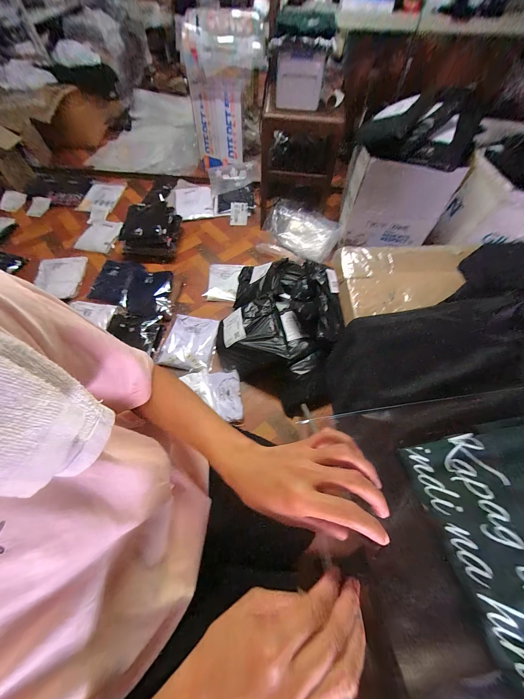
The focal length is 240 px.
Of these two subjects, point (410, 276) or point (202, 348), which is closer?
point (410, 276)

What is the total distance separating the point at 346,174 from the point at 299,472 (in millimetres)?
1866

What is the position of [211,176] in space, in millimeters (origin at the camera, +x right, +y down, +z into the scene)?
(-378, -1292, 1813)

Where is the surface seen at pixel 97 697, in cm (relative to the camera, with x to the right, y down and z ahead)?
(-17.4, 36.9, 25.8)

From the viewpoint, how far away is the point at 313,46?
0.906 meters

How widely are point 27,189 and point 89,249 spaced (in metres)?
0.927

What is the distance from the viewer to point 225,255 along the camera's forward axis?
1.477 meters

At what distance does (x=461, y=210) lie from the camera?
48.90 inches

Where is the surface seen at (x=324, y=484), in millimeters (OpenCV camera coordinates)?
(53, 113, 205)

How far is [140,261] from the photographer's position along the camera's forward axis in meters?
1.404

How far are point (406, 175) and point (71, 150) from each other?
2.409 metres

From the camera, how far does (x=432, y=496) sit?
0.771 feet

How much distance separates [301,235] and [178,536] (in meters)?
1.462

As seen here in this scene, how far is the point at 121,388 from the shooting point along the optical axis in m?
0.280

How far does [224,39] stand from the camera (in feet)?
3.970

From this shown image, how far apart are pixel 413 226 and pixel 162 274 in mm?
1332

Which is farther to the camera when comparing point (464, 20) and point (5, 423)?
point (464, 20)

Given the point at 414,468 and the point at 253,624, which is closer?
the point at 253,624

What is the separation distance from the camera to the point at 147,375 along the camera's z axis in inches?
11.72

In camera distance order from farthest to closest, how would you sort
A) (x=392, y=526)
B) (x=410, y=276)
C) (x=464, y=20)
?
(x=464, y=20) > (x=410, y=276) > (x=392, y=526)

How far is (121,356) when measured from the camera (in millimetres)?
269

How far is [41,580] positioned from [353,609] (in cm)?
22.3

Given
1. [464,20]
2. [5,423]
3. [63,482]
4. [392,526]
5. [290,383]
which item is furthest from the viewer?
[464,20]
